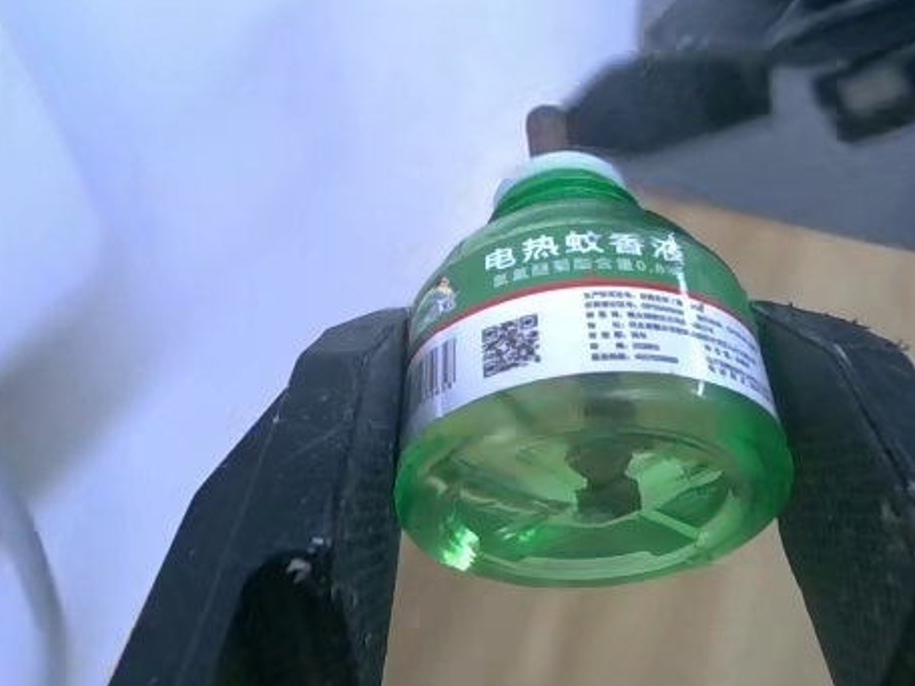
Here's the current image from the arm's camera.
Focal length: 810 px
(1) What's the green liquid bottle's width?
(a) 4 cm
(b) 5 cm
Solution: a
